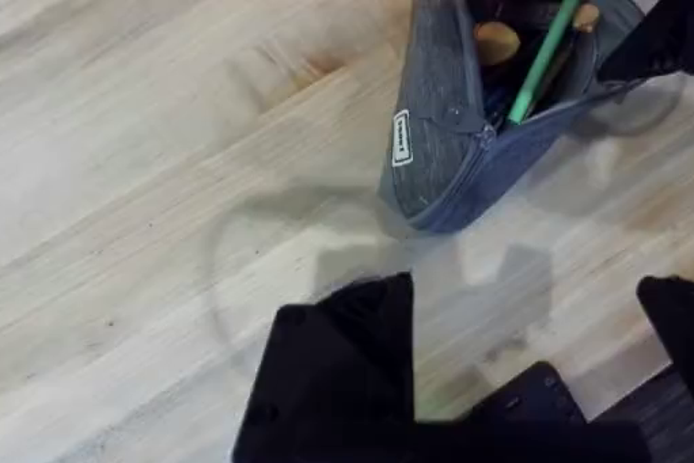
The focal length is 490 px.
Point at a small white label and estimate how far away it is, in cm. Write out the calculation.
Position in the image: (401, 148)
Edge pixels: (402, 110), (402, 164)
Apparent span = 164 - 110 = 54 px
Actual span: about 4.0 cm
Depth = focal length * actual span / apparent span = 490 * 4.0 / 54 = 36.3 cm
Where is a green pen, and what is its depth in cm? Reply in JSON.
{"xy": [561, 22], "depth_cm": 34.8}
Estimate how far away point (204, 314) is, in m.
0.376
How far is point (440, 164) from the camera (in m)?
0.322
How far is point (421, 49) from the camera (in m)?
0.343
